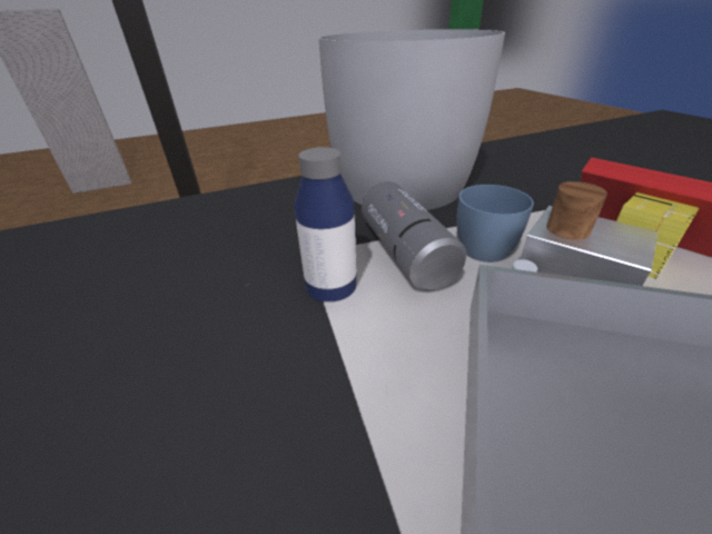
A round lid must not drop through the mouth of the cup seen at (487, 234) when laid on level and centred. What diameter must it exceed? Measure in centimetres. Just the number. 6.3
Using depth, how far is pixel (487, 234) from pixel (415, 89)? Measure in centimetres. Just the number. 15.7
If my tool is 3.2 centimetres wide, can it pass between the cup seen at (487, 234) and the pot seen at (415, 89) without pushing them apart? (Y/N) Y
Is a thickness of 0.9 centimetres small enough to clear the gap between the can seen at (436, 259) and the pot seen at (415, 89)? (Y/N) Y
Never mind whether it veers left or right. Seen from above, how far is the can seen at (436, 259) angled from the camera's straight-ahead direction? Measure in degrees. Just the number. 17
